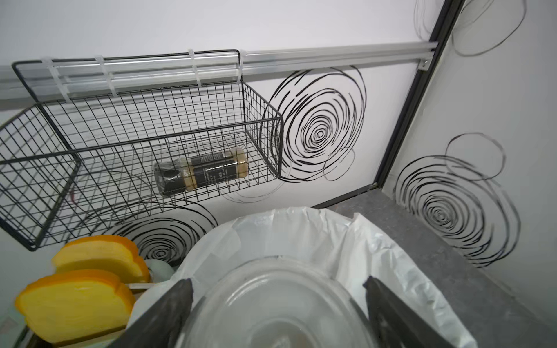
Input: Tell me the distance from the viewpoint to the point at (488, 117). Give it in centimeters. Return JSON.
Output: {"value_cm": 45.2}
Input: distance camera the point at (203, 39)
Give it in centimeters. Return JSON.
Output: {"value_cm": 30.3}
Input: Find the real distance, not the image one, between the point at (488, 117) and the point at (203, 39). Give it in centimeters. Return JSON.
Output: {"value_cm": 63.1}
